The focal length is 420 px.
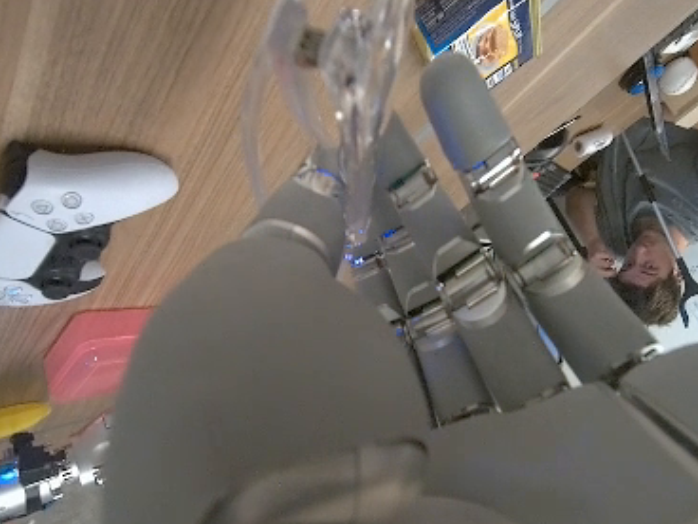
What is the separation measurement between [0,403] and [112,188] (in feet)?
1.51

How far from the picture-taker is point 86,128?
0.30 meters

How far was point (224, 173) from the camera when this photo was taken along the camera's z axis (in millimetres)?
400

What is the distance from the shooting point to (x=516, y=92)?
19.97 inches

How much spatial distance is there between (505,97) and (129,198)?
1.362 ft

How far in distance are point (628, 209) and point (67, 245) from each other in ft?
5.08

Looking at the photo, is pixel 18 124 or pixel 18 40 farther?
pixel 18 124

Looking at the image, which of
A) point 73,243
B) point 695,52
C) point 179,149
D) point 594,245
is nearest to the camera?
point 73,243

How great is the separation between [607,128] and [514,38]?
97.3 cm

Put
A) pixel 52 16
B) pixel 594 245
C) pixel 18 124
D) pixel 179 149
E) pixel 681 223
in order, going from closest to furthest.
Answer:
pixel 52 16, pixel 18 124, pixel 179 149, pixel 681 223, pixel 594 245

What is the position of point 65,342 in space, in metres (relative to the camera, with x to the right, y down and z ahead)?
(-0.311, 0.084, 0.481)

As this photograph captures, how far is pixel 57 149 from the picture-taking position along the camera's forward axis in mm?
306

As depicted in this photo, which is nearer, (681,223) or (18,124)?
(18,124)

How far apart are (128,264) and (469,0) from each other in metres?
0.38

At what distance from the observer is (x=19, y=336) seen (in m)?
0.47

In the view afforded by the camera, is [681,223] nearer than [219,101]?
No

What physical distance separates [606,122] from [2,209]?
4.074 feet

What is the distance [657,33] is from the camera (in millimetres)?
543

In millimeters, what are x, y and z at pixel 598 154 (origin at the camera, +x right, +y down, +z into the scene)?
(851, -330, 1414)

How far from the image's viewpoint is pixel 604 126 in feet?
3.62

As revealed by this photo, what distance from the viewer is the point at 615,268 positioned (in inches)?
56.35

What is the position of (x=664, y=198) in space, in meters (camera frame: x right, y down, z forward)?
(0.994, -0.180, 1.280)

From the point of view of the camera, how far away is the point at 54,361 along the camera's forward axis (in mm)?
496
